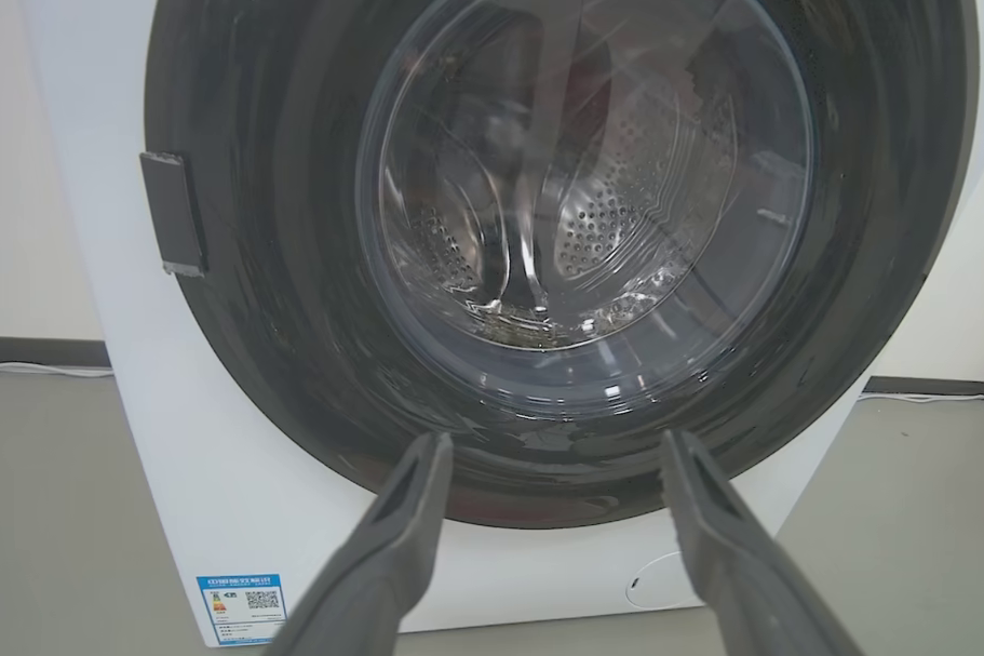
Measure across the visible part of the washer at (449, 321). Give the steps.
Physical span ≈ 53.2 cm
Edges: (102, 321), (898, 321)
Span in the image = 898 - 102 = 796 px
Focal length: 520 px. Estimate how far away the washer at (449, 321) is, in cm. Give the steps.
Distance from the camera = focal length · physical span / span in the image = 520 · 53.2 / 796 = 34.8 cm
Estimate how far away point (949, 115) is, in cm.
30.4
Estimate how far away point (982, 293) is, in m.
1.03
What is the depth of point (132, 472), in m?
0.68
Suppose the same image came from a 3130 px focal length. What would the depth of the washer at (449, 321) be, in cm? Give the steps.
Distance from the camera = focal length · physical span / span in the image = 3130 · 53.2 / 796 = 209.2 cm
